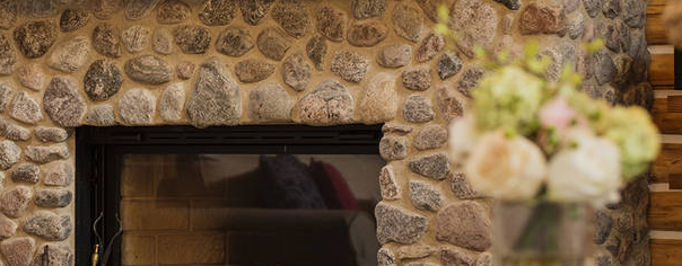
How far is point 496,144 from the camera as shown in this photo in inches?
49.6

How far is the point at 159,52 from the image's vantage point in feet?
14.2

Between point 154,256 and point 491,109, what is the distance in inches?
134

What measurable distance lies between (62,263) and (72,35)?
28.4 inches

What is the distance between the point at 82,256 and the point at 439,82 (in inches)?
53.9

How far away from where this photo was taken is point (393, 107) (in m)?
3.99

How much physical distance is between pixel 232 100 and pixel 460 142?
2.92m

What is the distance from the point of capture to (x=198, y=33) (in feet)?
14.0

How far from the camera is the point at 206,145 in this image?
14.5 ft

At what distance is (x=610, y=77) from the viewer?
13.9 feet

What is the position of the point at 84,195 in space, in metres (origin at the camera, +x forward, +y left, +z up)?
(4.59, 0.82, -0.20)

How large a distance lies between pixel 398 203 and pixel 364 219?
26 cm

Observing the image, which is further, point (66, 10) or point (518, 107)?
point (66, 10)

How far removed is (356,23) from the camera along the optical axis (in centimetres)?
405

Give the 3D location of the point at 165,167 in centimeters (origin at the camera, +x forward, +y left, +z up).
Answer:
(455, 56, -11)

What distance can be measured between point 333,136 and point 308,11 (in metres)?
0.37

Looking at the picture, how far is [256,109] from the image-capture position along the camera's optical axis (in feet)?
13.7

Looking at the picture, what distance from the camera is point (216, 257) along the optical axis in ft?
14.8

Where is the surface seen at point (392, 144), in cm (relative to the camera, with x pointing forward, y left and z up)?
(399, -14, -3)

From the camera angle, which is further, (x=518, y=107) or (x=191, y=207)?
(x=191, y=207)
